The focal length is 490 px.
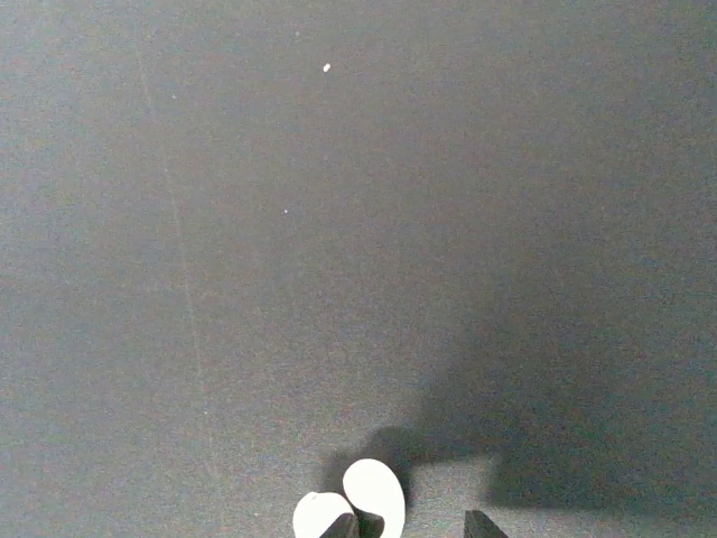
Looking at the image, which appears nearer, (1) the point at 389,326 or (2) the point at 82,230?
(1) the point at 389,326

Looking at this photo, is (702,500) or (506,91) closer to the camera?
(702,500)

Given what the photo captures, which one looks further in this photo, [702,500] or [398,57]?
[398,57]

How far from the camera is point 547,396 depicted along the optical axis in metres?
0.113

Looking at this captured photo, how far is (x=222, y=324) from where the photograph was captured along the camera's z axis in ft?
0.514

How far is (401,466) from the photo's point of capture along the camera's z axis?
12.5cm

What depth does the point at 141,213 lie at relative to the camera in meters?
0.180

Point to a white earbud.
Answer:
[361,504]

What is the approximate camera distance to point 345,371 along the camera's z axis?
0.136 m

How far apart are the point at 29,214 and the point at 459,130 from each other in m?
0.178

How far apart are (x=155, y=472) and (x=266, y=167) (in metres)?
0.104

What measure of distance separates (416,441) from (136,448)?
3.82 inches

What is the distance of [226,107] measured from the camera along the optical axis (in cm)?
17.1

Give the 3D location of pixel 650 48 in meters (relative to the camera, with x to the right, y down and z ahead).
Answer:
(0.073, -0.055, 0.116)

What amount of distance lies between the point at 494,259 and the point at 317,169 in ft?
0.202

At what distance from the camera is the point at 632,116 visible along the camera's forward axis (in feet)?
0.377

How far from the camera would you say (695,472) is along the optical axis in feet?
0.324

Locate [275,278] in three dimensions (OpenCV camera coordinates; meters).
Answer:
(-0.025, 0.003, 0.151)
